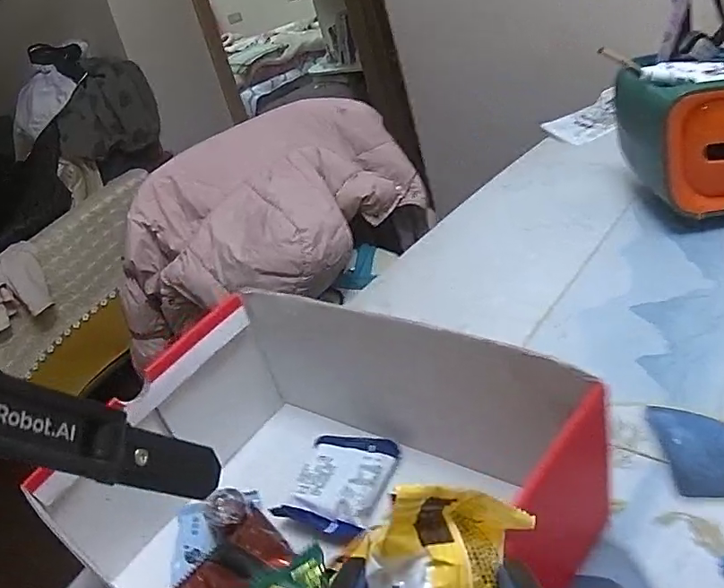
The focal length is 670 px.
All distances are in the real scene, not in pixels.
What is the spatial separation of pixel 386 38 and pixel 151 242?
1.969m

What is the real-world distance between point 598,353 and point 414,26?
3.249ft

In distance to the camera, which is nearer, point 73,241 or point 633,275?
point 633,275

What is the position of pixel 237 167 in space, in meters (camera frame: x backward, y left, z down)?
(-1.155, 0.221, -0.227)

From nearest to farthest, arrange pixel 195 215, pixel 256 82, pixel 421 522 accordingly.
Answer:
pixel 421 522
pixel 195 215
pixel 256 82

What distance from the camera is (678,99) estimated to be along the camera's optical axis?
51.8 centimetres

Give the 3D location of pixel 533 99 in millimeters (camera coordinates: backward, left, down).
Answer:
(-1196, -310, -376)

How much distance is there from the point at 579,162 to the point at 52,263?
1.455 metres

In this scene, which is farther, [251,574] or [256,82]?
[256,82]

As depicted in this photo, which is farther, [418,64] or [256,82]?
[256,82]

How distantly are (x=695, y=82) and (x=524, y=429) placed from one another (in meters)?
0.379

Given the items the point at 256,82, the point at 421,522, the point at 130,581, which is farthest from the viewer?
the point at 256,82

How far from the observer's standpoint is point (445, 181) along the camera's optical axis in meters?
1.454

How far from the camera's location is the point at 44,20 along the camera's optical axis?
206.1 centimetres

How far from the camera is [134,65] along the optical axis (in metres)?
1.912

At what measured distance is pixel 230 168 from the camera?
115.6 centimetres

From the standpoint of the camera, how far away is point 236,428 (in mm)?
493

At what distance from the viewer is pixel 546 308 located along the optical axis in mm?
546

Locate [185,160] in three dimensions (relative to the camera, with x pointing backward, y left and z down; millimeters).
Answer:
(-1180, 323, -250)

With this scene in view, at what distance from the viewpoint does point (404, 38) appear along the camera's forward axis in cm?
130.7

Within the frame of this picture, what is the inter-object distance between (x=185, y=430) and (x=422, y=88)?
1.063 meters

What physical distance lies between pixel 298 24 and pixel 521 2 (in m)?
3.347

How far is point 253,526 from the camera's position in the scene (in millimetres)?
361
